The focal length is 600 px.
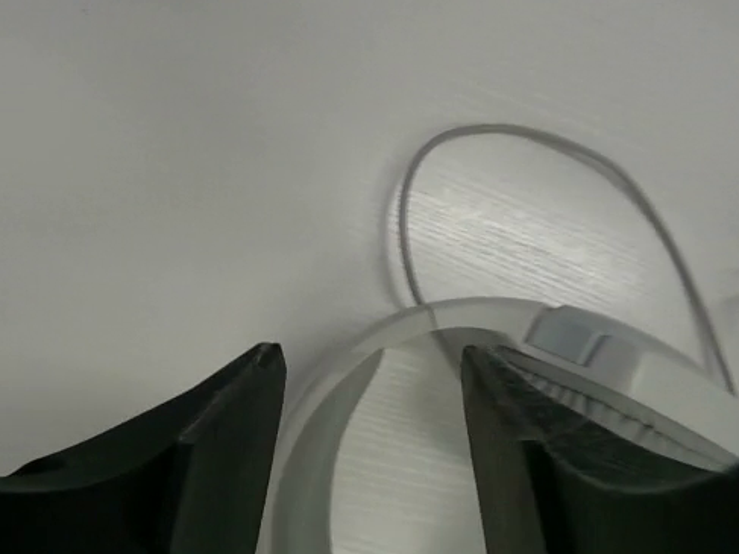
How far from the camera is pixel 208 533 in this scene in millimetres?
96

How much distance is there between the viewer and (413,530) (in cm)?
27.9

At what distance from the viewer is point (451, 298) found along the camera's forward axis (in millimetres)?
292

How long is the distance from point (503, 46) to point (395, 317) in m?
0.152

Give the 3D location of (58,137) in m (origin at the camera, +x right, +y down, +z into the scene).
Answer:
(-0.136, -0.061, 0.265)

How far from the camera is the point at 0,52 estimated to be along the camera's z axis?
264 millimetres

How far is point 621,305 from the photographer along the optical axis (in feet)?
1.011

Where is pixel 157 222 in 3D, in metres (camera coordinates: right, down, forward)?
(-0.095, -0.024, 0.270)

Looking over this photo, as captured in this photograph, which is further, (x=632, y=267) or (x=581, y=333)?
(x=632, y=267)

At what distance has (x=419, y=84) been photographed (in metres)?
0.297

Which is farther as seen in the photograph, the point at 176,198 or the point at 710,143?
the point at 710,143

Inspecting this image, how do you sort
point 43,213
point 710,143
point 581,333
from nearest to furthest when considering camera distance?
1. point 581,333
2. point 43,213
3. point 710,143

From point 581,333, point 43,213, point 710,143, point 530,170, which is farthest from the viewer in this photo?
point 710,143

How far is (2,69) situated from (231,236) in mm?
120

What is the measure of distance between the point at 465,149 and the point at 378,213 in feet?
0.184

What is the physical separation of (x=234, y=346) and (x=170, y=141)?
0.097m

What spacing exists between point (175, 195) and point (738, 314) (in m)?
0.304

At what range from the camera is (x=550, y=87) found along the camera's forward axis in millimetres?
311

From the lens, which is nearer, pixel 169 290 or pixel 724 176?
pixel 169 290

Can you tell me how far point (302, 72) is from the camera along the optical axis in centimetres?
28.7

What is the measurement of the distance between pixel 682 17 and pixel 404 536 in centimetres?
31.8

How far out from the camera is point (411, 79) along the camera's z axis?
0.974 ft

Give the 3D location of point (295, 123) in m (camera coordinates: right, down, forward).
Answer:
(-0.035, -0.073, 0.284)
